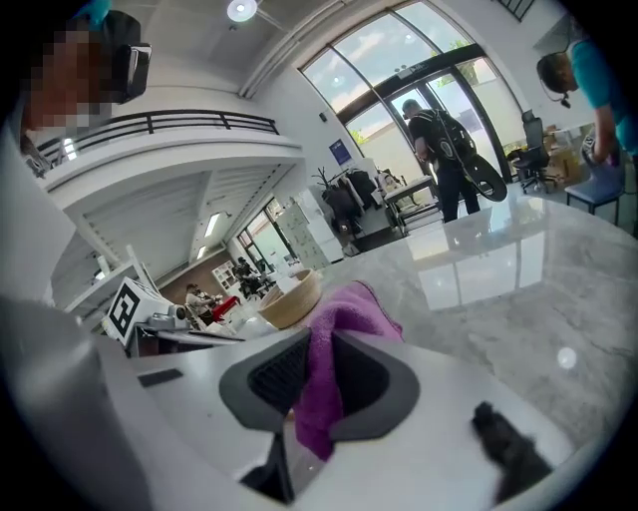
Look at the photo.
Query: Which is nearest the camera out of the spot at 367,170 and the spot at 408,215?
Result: the spot at 408,215
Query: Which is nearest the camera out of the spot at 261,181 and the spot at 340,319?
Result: the spot at 340,319
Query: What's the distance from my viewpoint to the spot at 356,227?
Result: 2.59 meters
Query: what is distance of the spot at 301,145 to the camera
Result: 2.96 meters
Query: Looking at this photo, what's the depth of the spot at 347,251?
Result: 2.89 meters
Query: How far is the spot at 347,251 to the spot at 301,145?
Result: 2.60 meters
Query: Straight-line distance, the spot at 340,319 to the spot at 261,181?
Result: 4.33 meters
